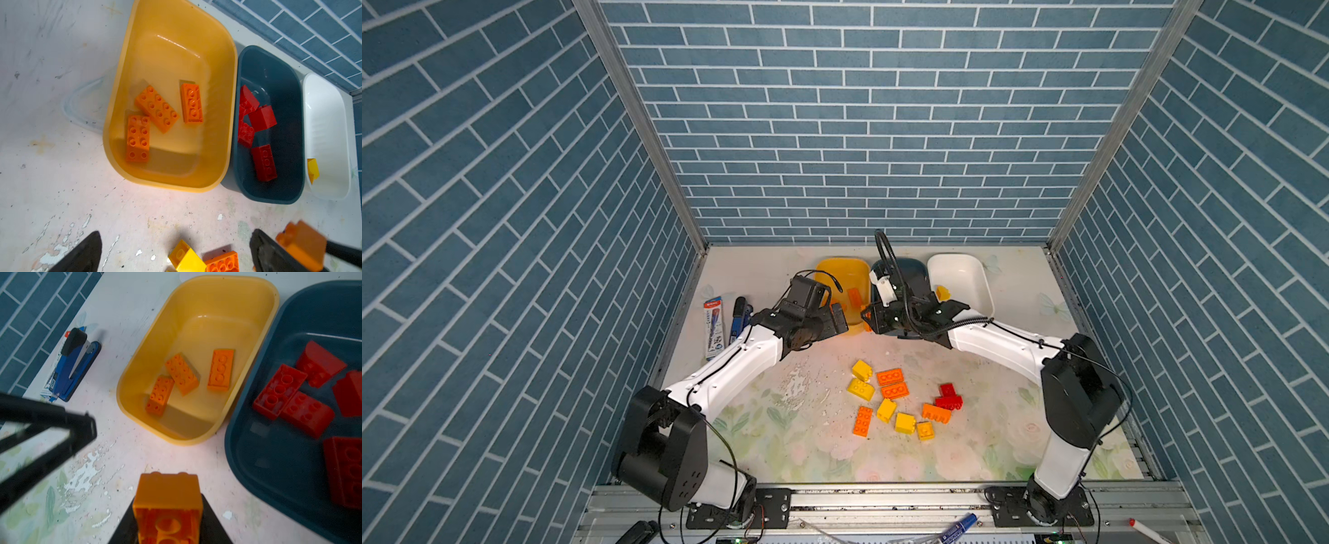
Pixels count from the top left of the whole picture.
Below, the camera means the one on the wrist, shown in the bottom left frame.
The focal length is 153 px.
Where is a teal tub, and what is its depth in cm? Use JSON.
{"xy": [286, 460], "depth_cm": 19.1}
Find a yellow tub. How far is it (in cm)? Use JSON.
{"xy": [216, 307], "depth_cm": 27.4}
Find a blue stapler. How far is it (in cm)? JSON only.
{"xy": [73, 366], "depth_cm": 35.0}
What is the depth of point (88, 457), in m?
0.296
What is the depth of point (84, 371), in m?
0.366
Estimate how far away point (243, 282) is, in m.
0.222
